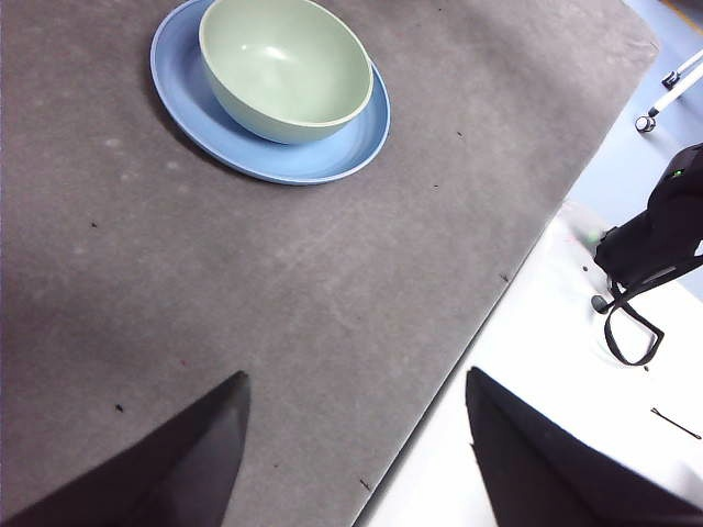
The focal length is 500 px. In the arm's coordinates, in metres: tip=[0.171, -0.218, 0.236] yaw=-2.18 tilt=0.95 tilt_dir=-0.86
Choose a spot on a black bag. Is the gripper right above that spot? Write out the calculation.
Black bag: at (659, 224)
Where the gripper would land: (246, 494)
Offset right in the image: about 0.319 m
Offset up in the image: about 0.215 m
Image right, in the arm's axes = (cos(yaw), sin(yaw)) = (cos(-2.18), sin(-2.18)) = (-0.572, -0.820)
Image up, in the arm's axes = (-sin(yaw), cos(yaw)) = (0.820, -0.572)
Move = offset right * image right + offset up * image up = 0.319 * (-0.572, -0.820) + 0.215 * (0.820, -0.572) = (-0.006, -0.385) m
Goal = tip + move = (0.171, -0.218) + (-0.006, -0.385) = (0.165, -0.603) m
Length of the move = sqrt((-0.006)^2 + (-0.385)^2) = 0.385 m
Lined up (within 0.02 m)? 0.385 >= 0.02, so no
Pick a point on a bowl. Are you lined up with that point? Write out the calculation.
Bowl: at (287, 65)
Where the gripper would land: (246, 494)
Offset right in the image: about -0.007 m (measured parallel to the ground, though from here the point appears right of the landing spot)
Offset up in the image: about 0.356 m
Image right, in the arm's axes = (cos(yaw), sin(yaw)) = (cos(-2.18), sin(-2.18)) = (-0.572, -0.820)
Image up, in the arm's axes = (-sin(yaw), cos(yaw)) = (0.820, -0.572)
Move = offset right * image right + offset up * image up = -0.007 * (-0.572, -0.820) + 0.356 * (0.820, -0.572) = (0.296, -0.198) m
Goal = tip + move = (0.171, -0.218) + (0.296, -0.198) = (0.467, -0.416) m
Length of the move = sqrt(0.296^2 + (-0.198)^2) = 0.356 m
Lined up (within 0.02 m)? 0.356 >= 0.02, so no
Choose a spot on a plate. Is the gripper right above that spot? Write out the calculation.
Plate: at (328, 160)
Where the gripper would land: (246, 494)
Offset right in the image: about 0.038 m
Offset up in the image: about 0.263 m
Image right, in the arm's axes = (cos(yaw), sin(yaw)) = (cos(-2.18), sin(-2.18)) = (-0.572, -0.820)
Image up, in the arm's axes = (-sin(yaw), cos(yaw)) = (0.820, -0.572)
Move = offset right * image right + offset up * image up = 0.038 * (-0.572, -0.820) + 0.263 * (0.820, -0.572) = (0.194, -0.182) m
Goal = tip + move = (0.171, -0.218) + (0.194, -0.182) = (0.365, -0.400) m
Length of the move = sqrt(0.194^2 + (-0.182)^2) = 0.266 m
Lined up (within 0.02 m)? 0.266 >= 0.02, so no
